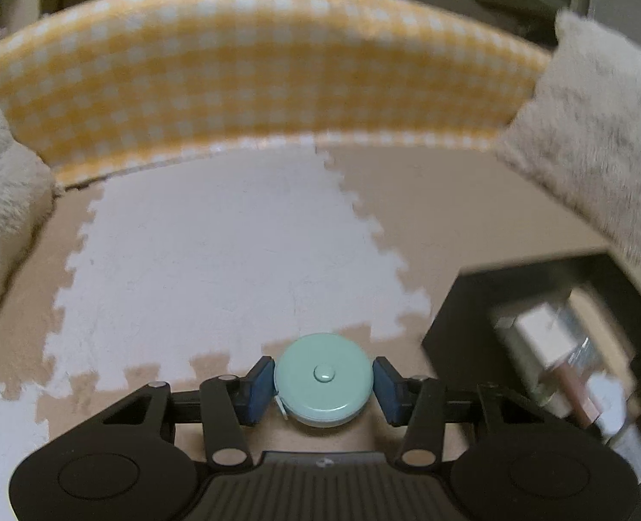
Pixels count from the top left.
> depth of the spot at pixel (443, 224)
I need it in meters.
0.314 meters
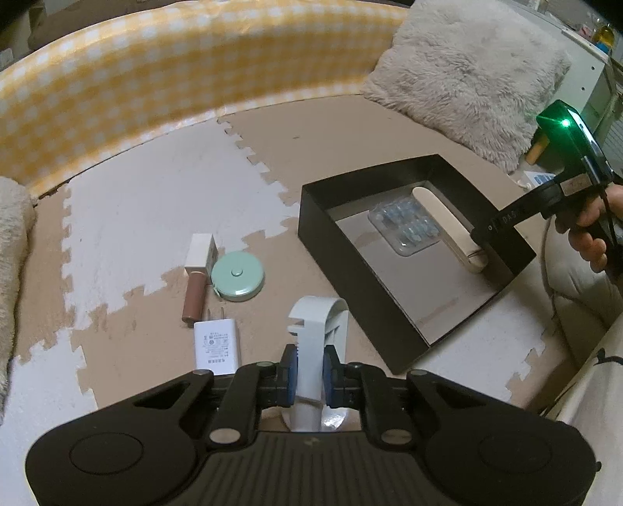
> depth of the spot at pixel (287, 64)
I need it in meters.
0.411 meters
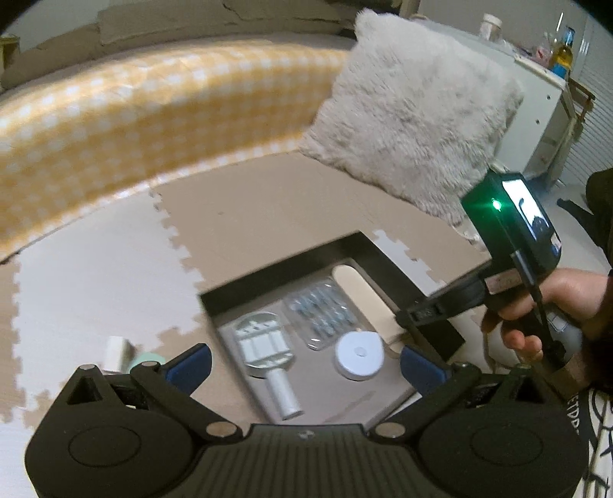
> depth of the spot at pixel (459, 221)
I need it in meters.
0.517 meters
